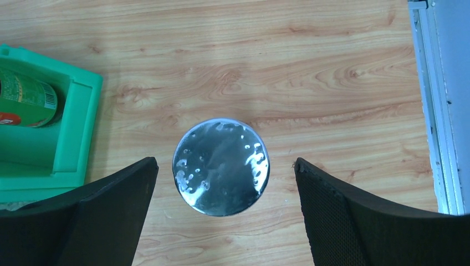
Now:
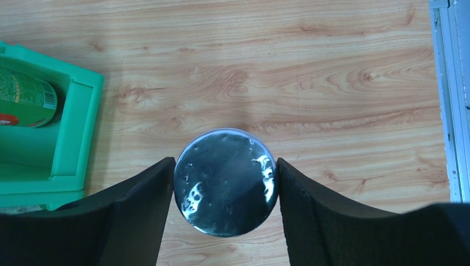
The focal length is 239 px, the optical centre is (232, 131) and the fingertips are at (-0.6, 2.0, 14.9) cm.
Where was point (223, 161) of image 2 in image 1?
[219, 146]
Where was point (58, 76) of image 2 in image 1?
[58, 77]
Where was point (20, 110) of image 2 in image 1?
[22, 110]
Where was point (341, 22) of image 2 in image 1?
[327, 23]
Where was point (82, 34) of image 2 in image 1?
[81, 37]
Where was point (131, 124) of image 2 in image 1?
[129, 123]
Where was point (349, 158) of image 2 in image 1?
[338, 151]
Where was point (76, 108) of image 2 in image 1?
[76, 108]
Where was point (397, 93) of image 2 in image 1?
[381, 89]
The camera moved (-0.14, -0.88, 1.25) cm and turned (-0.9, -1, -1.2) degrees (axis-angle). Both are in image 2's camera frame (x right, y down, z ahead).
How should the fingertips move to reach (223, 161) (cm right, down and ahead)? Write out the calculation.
In image 1: (219, 146)
Lens distortion: small
Without the rotation = (219, 146) rotated by (0.9, 1, 1.2) degrees = (223, 142)
Disparity in y = 142 - 161 = -19 px
Pixels from centre = 142 - 131 = 11 px
Depth = (focal length * move down - pixels from centre * move ahead) / disparity = (239 * (-0.88) - 11 * 1.25) / (-19) = (-210.32 - 13.75) / (-19) = -224.07 / (-19) = 11.8 cm
Right of the camera = (x - centre x) * depth / focal length = (223 - 232) * 11.8 / 239 = -0.4 cm
Down from the camera = (y - centre y) * depth / focal length = (161 - 131) * 11.8 / 239 = 1.5 cm
From the fingertips = (right, down, depth) - fingertips = (-0.4, 1.5, 11.8) - (-0.6, 2.0, 14.9) = (0.2, -0.5, -3.1) cm
Between the fingers? no
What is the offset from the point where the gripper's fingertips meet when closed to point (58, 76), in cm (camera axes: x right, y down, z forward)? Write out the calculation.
In image 1: (58, 77)
Lens distortion: small
Without the rotation = (58, 77) rotated by (0.9, 1, 1.2) degrees = (65, 70)
Disparity in x = 65 - 58 = 7 px, too small to triangulate
Depth ≈ 22.7 cm
Right of the camera ≈ -16.8 cm
Down from the camera ≈ -5.3 cm
From the fingertips = (right, down, depth) - fingertips = (-16.8, -5.3, 22.7) - (-0.6, 2.0, 14.9) = (-16.2, -7.3, 7.8) cm
Between the fingers? no
